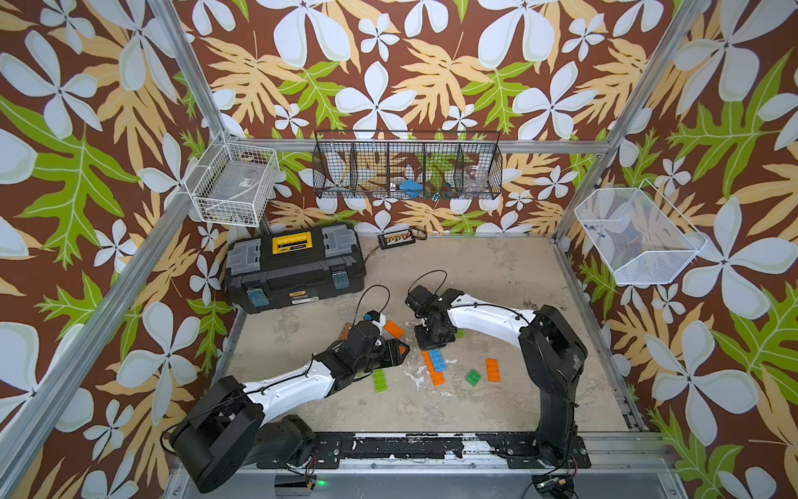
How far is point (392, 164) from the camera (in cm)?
98.6
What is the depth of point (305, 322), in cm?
99.0
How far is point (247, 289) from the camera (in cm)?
90.0
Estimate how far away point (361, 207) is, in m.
1.18
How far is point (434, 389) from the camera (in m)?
0.86
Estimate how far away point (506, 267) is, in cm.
114.0
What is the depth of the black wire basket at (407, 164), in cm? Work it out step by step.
Endpoints: (407, 131), (407, 198)
Physical size ≈ 21.2 cm
Size in the image = 198 - 131 = 67 px
Focal length ≈ 300 px
Depth = focal length × physical size / size in the image = 300 × 21.2 / 67 = 94.9 cm
